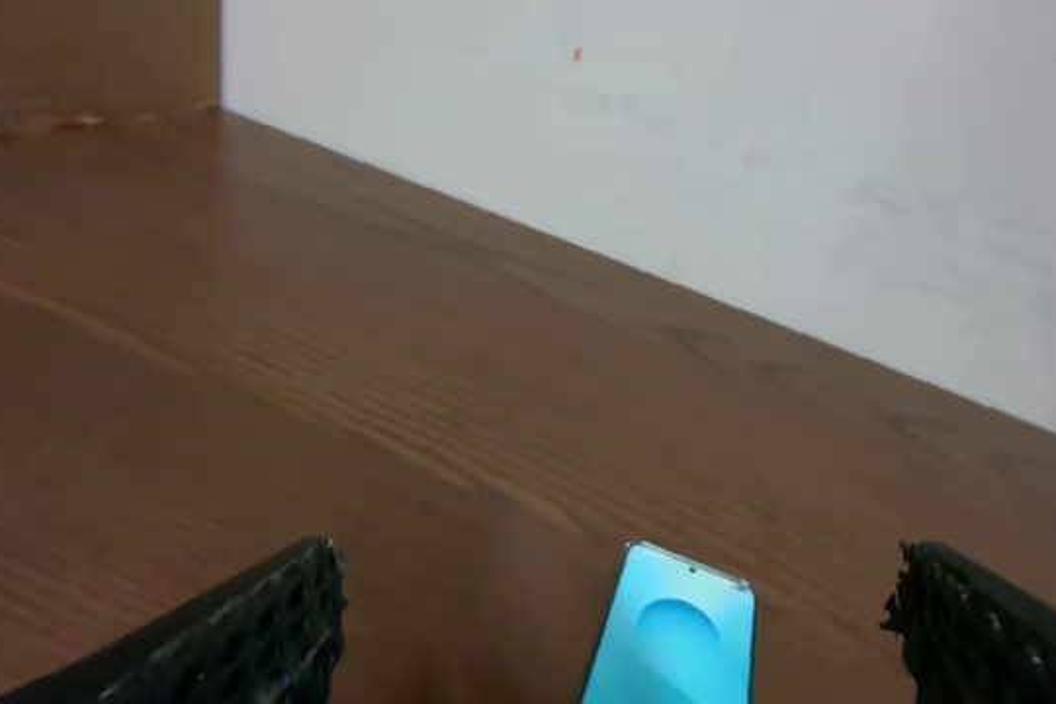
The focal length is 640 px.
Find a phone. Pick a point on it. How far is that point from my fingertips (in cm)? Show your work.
Where the fingertips would meet: at (613, 577), depth ~ 9.5 cm
Phone: at (681, 622), depth ~ 28.7 cm
Forward = object depth - fingertip depth = 28.7 - 9.5 = 19.2 cm
Right of the fingertips ~ 2.9 cm
Down from the fingertips ~ 8.9 cm
Straight-line distance = sqrt(forward**2 + right**2 + down**2) = sqrt(19.2**2 + 2.9**2 + 8.9**2) = 21.4 cm
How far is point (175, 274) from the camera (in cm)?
39.6
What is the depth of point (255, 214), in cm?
48.9
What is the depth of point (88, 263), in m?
0.38
